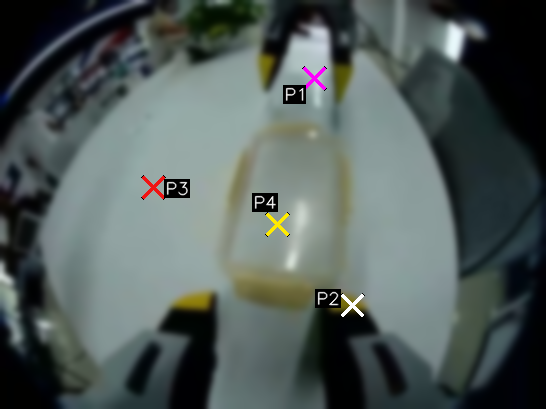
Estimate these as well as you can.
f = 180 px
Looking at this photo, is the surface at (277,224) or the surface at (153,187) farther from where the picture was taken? surface at (153,187)
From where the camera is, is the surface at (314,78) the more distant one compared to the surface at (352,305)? Yep
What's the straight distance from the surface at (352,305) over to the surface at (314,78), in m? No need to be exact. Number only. 0.40
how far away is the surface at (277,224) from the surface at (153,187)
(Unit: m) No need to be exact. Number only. 0.18
